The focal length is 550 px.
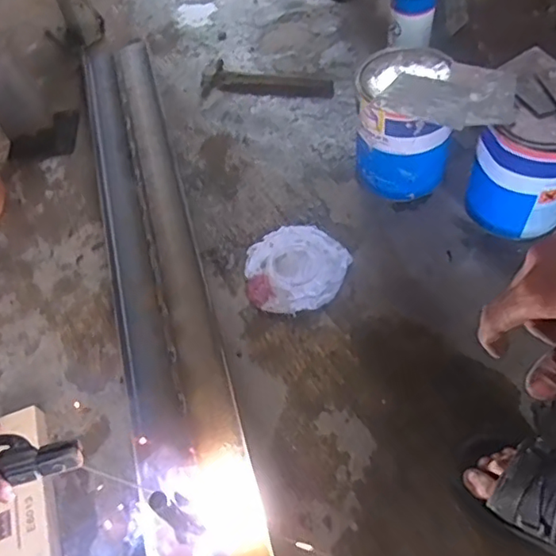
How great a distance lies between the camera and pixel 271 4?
131.6 centimetres

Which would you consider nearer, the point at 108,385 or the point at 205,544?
the point at 205,544

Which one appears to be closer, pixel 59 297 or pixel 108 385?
pixel 108 385

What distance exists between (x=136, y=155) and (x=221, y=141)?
0.175 m

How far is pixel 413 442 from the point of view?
0.771m

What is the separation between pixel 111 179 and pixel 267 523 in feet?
2.241

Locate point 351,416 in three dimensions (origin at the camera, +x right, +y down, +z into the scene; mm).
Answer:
(108, 203, 805)

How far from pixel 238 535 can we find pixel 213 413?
174mm

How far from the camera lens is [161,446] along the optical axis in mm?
751

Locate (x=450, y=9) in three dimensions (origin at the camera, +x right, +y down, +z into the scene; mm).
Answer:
(362, -563, 1147)

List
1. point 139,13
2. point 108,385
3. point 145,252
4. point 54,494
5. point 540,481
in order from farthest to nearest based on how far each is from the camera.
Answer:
point 139,13 → point 145,252 → point 108,385 → point 54,494 → point 540,481

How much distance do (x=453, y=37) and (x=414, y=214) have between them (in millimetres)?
450

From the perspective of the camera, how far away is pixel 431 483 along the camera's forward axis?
2.417 ft

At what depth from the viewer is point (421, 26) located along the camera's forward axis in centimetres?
100.3

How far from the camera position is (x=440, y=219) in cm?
94.9

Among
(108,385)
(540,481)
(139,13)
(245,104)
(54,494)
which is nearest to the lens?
(540,481)

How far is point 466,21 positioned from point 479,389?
831mm

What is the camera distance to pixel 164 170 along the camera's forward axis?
1.054 meters

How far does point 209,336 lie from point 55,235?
0.384 m

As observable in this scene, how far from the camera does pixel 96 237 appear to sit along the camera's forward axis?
1003 mm

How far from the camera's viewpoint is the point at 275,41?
1.237m

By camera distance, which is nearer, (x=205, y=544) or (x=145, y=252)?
(x=205, y=544)

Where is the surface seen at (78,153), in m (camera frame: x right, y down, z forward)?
(-0.409, -0.255, 1.121)
